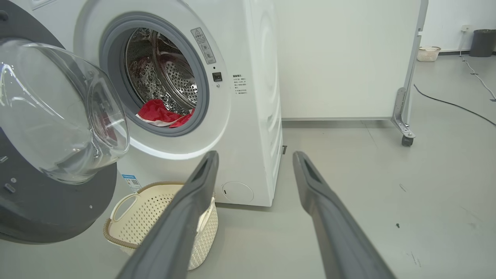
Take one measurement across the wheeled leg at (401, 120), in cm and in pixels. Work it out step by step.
True span ≈ 22.9 cm
Endpoints: (396, 94), (406, 145)
Apparent span = sqrt((406 - 396)^2 + (145 - 94)^2) = 52 px
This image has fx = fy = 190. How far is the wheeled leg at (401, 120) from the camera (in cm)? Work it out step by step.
Depth = focal length * true span / apparent span = 190 * 22.9 / 52 = 83.7 cm
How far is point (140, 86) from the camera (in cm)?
61.8
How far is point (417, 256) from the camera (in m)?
0.443
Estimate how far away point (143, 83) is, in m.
0.631
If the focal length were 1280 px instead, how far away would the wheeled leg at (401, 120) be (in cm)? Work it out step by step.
Depth = focal length * true span / apparent span = 1280 * 22.9 / 52 = 563.7 cm
